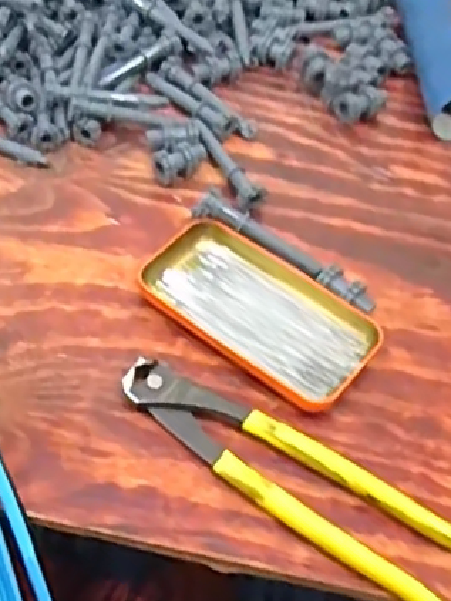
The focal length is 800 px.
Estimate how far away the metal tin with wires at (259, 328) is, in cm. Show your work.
Edges: (162, 247), (357, 377)
Actual span ≈ 14.6 cm
Span in pixels = sqrt((357 - 162)^2 + (377 - 247)^2) = 234 px
Depth = focal length * actual span / span in pixels = 800 * 14.6 / 234 = 49.9 cm
